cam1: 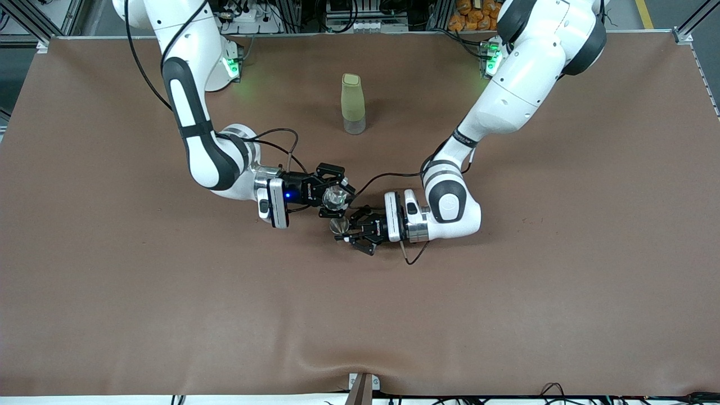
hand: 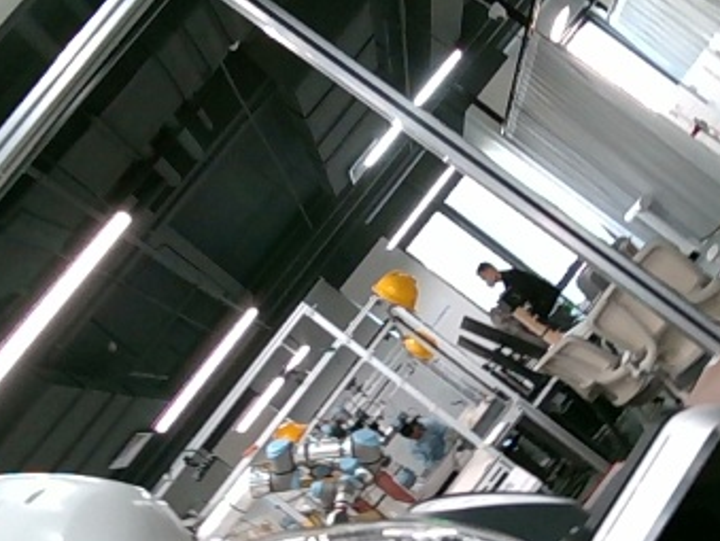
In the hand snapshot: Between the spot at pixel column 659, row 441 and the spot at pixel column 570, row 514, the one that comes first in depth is the spot at pixel column 659, row 441.
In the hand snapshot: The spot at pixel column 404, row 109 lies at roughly 55 inches from the camera.
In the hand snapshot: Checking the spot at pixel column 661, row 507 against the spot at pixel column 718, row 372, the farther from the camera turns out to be the spot at pixel column 718, row 372.
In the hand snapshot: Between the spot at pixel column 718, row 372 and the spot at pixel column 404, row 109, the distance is 26 inches.
